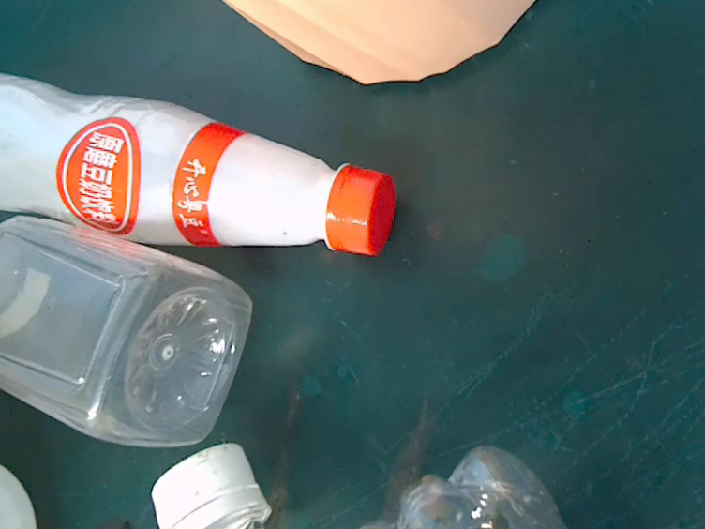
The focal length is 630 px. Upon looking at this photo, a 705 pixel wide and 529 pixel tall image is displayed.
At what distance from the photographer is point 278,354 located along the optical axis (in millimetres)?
261

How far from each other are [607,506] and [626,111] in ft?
0.422

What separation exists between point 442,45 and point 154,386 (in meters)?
0.152

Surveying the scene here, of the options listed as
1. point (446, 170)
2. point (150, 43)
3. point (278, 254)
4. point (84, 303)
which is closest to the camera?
point (84, 303)

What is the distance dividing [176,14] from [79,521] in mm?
225

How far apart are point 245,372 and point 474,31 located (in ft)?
0.507

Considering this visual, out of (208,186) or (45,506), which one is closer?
(208,186)

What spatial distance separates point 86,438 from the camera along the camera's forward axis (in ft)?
0.949

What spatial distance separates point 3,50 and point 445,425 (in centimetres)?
33.2

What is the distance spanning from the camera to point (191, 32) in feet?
1.075

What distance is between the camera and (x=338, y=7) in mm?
199

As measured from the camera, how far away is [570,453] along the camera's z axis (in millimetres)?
206

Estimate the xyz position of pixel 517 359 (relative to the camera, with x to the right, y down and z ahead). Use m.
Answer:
(0.059, 0.030, 0.220)

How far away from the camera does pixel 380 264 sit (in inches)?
9.89

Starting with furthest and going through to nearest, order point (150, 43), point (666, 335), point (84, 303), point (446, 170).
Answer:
point (150, 43)
point (446, 170)
point (84, 303)
point (666, 335)

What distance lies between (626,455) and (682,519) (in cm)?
2.2

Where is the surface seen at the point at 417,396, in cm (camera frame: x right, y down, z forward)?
(2.5, 4.3, 23.3)

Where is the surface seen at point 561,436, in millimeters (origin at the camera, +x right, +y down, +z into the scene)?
(70, 52, 209)

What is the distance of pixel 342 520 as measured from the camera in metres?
0.234

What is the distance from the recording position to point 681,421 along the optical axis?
19.4 centimetres

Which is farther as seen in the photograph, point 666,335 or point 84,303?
point 84,303

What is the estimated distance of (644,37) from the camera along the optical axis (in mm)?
226
